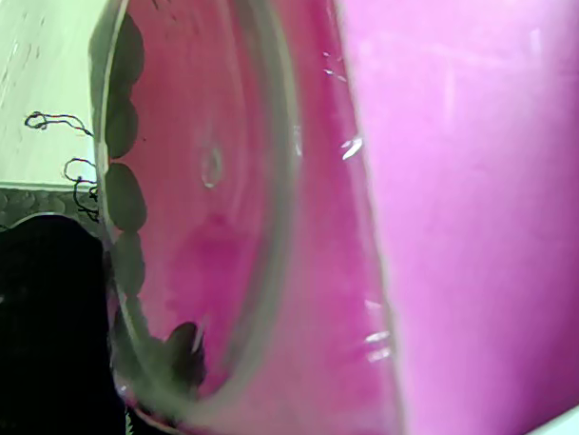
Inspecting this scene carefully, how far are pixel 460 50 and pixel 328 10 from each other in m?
0.017

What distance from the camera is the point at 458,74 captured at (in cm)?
5.8

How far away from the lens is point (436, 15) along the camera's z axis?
2.28 inches

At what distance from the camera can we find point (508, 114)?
0.060 metres

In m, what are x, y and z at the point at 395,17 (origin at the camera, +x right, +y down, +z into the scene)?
(0.012, -0.022, 0.056)

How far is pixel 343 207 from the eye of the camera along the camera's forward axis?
2.11 inches

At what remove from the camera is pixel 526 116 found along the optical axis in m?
0.061

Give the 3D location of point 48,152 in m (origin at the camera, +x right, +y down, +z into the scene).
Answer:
(-0.201, -0.055, 0.445)

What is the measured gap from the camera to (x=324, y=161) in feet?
0.178

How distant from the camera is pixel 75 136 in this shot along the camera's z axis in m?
0.533

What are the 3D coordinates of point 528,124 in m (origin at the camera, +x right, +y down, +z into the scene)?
(0.029, -0.011, 0.061)

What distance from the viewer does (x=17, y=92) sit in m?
0.363

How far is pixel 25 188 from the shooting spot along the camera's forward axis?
207 mm
